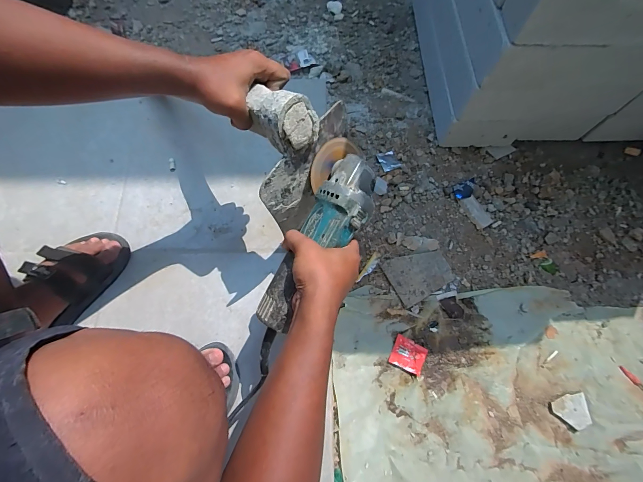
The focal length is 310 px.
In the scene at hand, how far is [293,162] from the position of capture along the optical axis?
0.382 m

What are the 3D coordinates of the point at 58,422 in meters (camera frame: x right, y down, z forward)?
(-0.109, 0.075, 0.127)

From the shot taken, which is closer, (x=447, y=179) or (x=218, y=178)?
(x=218, y=178)

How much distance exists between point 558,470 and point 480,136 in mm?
755

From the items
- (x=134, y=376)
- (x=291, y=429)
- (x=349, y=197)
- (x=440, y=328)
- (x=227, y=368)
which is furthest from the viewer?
(x=440, y=328)

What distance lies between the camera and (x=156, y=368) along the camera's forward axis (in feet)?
0.539

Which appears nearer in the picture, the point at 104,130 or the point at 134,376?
the point at 134,376

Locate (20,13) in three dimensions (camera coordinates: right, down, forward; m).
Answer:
(-0.251, -0.190, 0.257)

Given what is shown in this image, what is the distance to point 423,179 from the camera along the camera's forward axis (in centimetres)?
81.1

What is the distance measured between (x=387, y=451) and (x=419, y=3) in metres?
1.299

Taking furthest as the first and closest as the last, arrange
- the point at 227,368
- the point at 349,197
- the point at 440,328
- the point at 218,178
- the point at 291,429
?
the point at 440,328 → the point at 218,178 → the point at 227,368 → the point at 349,197 → the point at 291,429

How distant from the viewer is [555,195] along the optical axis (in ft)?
2.673

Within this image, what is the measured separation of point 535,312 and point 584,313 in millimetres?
119

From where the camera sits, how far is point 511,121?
2.464ft

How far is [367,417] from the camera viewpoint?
61.8 cm

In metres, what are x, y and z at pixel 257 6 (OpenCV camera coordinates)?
(-0.207, -0.764, 1.000)

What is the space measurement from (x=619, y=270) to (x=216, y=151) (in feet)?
3.232

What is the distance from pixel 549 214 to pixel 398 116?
1.560ft

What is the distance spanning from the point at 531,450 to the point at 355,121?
0.852 metres

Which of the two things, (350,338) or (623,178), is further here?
(623,178)

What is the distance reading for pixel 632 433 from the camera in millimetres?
613

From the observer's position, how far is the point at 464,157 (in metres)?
0.833

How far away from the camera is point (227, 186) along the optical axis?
0.602 meters
